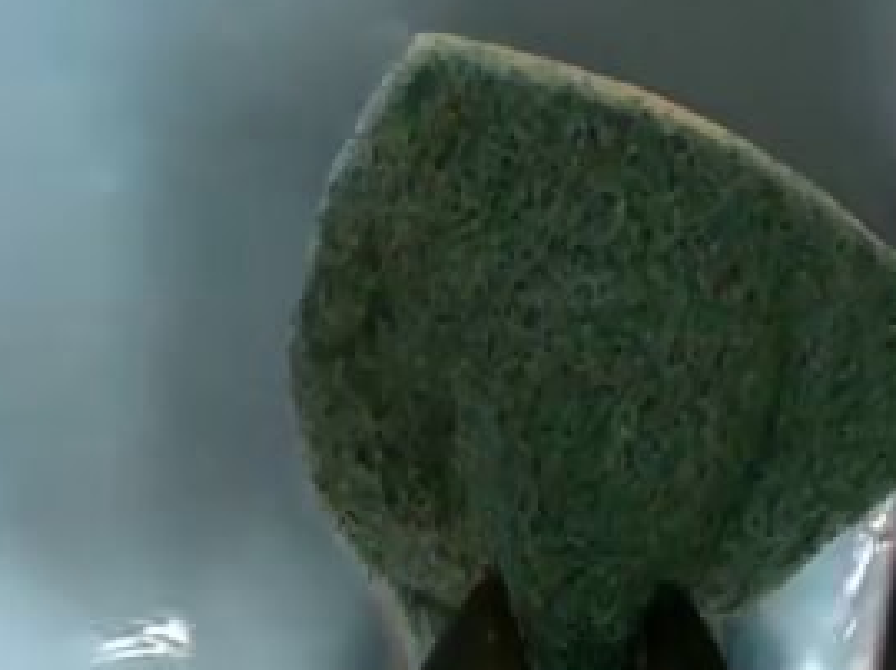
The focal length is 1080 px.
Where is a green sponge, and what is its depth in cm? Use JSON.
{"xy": [618, 373], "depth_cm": 8.4}
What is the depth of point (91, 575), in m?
0.11
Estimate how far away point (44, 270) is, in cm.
11.0
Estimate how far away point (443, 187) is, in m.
0.09
